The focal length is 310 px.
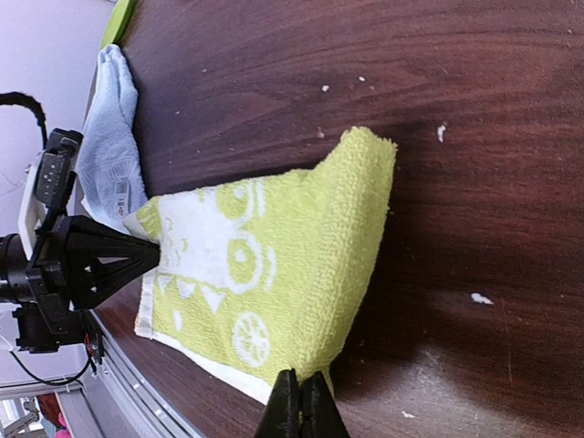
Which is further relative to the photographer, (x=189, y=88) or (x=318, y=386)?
(x=189, y=88)

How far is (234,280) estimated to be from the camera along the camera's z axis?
6.90 inches

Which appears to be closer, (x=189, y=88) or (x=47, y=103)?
(x=189, y=88)

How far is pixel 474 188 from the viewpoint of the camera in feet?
0.348

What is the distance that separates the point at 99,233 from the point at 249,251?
13.7cm

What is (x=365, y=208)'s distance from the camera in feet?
0.334

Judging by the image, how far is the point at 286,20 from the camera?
172mm

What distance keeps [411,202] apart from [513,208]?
4.3 centimetres

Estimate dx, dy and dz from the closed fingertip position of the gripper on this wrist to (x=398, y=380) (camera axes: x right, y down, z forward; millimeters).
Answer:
(44, 19, 30)

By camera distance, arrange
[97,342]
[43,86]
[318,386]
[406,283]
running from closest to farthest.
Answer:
[318,386], [406,283], [97,342], [43,86]

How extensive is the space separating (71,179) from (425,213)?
218mm

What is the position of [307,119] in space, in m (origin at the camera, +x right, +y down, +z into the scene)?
(0.006, -0.052, 0.159)

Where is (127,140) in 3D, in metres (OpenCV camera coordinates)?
(-0.186, -0.084, 0.299)

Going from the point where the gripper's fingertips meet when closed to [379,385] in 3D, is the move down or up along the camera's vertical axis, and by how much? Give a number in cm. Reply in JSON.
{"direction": "down", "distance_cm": 2.5}

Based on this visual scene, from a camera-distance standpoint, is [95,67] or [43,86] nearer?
[43,86]

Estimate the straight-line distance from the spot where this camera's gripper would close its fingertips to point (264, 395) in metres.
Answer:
0.082

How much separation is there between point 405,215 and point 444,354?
61 mm

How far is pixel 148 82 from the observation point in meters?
0.310

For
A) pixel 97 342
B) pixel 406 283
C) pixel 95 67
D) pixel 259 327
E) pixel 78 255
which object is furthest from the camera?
pixel 95 67

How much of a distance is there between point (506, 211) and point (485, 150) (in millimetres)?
25

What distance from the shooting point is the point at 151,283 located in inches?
9.38

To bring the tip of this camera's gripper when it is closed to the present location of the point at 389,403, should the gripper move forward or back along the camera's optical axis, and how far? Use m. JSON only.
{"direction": "forward", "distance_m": 0.031}

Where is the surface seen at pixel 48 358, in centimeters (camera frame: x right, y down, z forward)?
(-62.3, 35.4, 54.6)

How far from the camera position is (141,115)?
12.25 inches

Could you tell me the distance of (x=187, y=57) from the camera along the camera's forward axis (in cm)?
25.1

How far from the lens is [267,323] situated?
0.157 meters

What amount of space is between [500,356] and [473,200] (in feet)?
0.208
